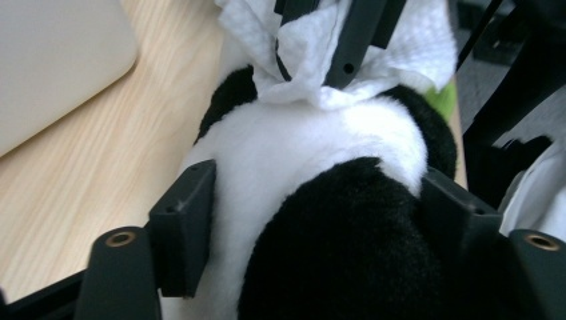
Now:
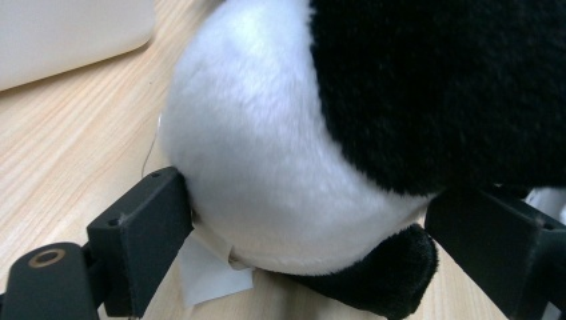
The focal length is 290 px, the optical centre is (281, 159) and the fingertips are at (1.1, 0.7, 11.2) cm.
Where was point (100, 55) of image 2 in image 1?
[91, 92]
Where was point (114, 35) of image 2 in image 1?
[100, 72]
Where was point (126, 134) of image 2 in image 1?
[129, 172]
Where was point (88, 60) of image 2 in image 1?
[83, 100]
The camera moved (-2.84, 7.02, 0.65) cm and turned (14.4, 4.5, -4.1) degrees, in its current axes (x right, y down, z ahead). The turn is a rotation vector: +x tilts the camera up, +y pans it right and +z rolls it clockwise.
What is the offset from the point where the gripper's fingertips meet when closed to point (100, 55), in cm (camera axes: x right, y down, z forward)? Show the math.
Match in image 1: (91, 92)
Lens distortion: small
Without the rotation = (91, 92) rotated by (-14.4, -4.5, 4.1) degrees = (66, 150)
Disparity in y = 150 - 55 = 95 px
Pixels from centre = 150 - 159 = -9 px
Depth = (focal length * move down - pixels from centre * move ahead) / disparity = (290 * 7.02 - (-9) * 0.65) / 95 = (2035.8 - (-5.85)) / 95 = 2041.65 / 95 = 21.5 cm
Right of the camera ≈ -13.5 cm
Down from the camera ≈ -7.9 cm
From the fingertips = (right, down, depth) - fingertips = (-13.5, -7.9, 21.5) - (1.1, 0.7, 11.2) = (-14.6, -8.6, 10.3) cm
Between the fingers? no
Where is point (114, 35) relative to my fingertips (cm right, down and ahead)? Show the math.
Match in image 1: (100, 72)
Lens distortion: small
Without the rotation = (100, 72) rotated by (-14.4, -4.5, 4.1) degrees = (81, 132)
Disparity in y = 132 - 35 = 97 px
Pixels from centre = 132 - 159 = -27 px
Depth = (focal length * move down - pixels from centre * move ahead) / disparity = (290 * 7.02 - (-27) * 0.65) / 97 = (2035.8 - (-17.55)) / 97 = 2053.35 / 97 = 21.2 cm
Right of the camera ≈ -12.4 cm
Down from the camera ≈ -9.2 cm
From the fingertips = (right, down, depth) - fingertips = (-12.4, -9.2, 21.2) - (1.1, 0.7, 11.2) = (-13.5, -9.9, 10.0) cm
Between the fingers? no
